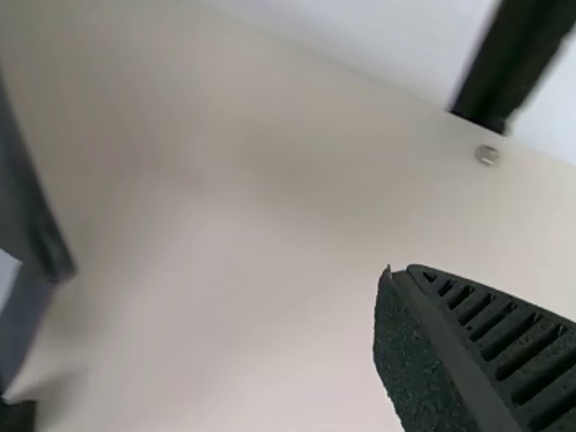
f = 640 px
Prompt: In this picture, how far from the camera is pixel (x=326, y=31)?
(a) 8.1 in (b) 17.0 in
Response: b

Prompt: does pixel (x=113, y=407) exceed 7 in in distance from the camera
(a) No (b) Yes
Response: b

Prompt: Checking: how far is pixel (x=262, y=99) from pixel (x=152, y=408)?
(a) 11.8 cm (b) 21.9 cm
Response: b

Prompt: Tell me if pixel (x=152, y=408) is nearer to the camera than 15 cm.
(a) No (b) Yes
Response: a

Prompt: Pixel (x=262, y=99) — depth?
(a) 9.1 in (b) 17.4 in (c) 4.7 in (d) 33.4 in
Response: b

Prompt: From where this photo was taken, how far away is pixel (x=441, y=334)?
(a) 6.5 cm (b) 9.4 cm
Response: b

